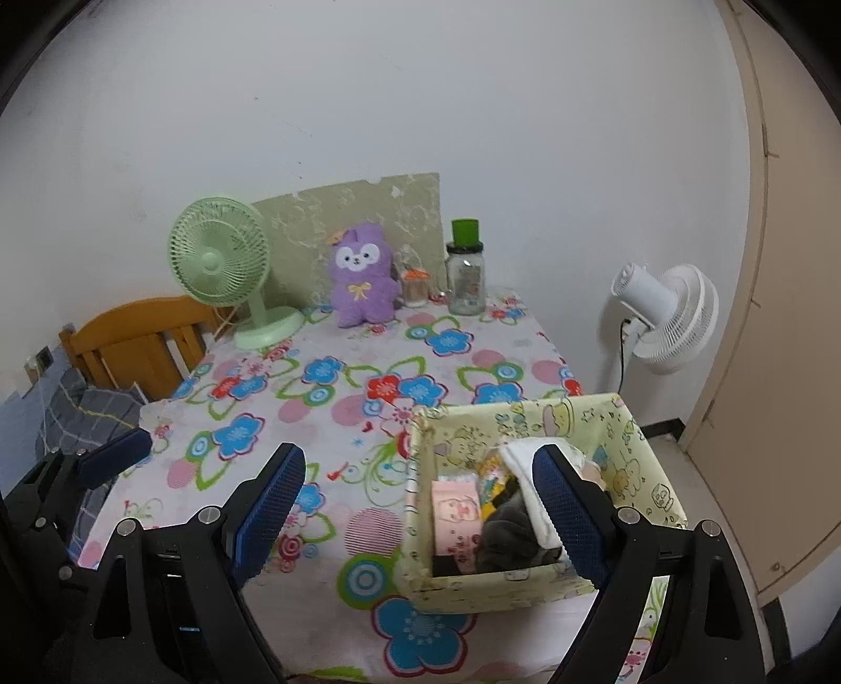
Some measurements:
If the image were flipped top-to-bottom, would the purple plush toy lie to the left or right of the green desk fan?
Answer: right
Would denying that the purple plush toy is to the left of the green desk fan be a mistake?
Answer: no
